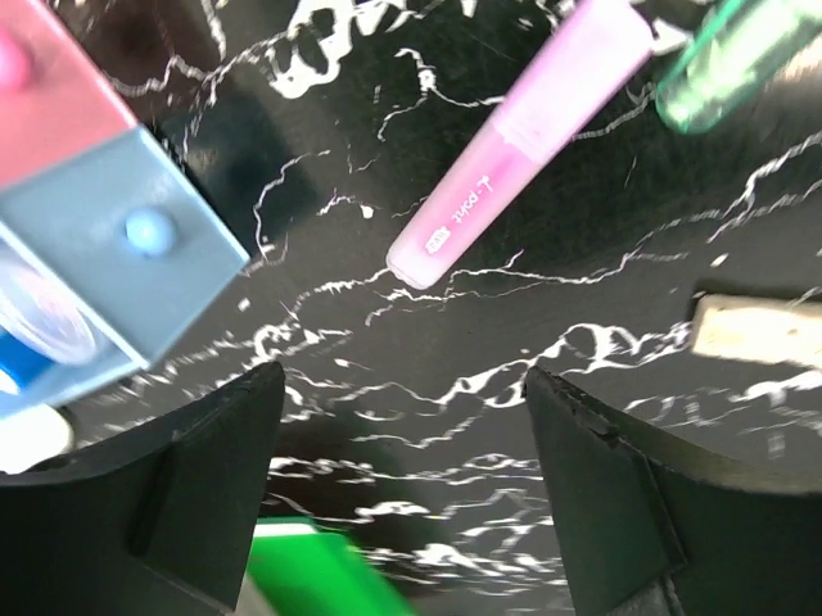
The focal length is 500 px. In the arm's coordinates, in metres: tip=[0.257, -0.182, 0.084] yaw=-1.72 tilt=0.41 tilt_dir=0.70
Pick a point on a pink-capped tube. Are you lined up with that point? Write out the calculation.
Pink-capped tube: at (600, 45)
Going straight down, the gripper lands at: (464, 263)
Error right in the picture ≈ 0.037 m
Error up in the picture ≈ 0.085 m
Picture right, in the arm's axes = (cos(yaw), sin(yaw)) = (cos(-1.72), sin(-1.72)) = (-0.149, -0.989)
Picture up, in the arm's axes = (-sin(yaw), cos(yaw)) = (0.989, -0.149)
Move = error right × picture right + error up × picture up = 0.037 × (-0.149, -0.989) + 0.085 × (0.989, -0.149) = (0.079, -0.049) m
Target = tip + move = (0.257, -0.182) + (0.079, -0.049) = (0.336, -0.231) m
Distance to move = √(0.079² + (-0.049)²) = 0.093 m
Lined up (within 0.02 m)? 0.093 ≥ 0.02, so no
